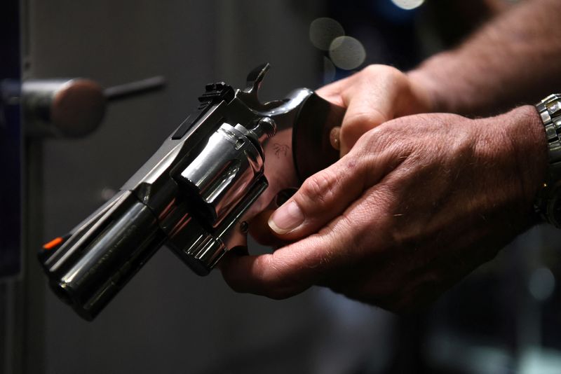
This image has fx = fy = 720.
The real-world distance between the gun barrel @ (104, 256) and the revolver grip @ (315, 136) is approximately 147 mm.
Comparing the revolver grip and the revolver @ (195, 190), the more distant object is the revolver grip.
